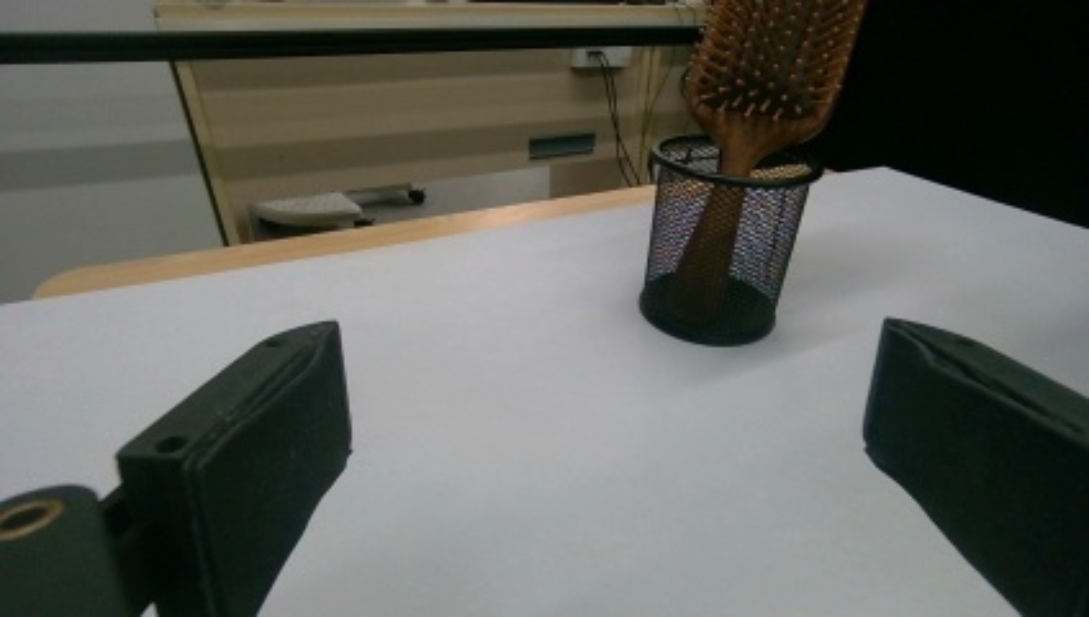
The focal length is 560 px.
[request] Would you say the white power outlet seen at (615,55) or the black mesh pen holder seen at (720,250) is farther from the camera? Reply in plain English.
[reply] The white power outlet lies farther out.
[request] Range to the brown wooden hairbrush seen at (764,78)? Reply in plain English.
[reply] Looks like 30.0 cm.
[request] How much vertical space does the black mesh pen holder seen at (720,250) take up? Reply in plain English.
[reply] Its top is 9.7 cm up.
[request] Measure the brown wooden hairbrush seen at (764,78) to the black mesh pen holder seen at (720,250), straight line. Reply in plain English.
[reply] About 9.8 cm.
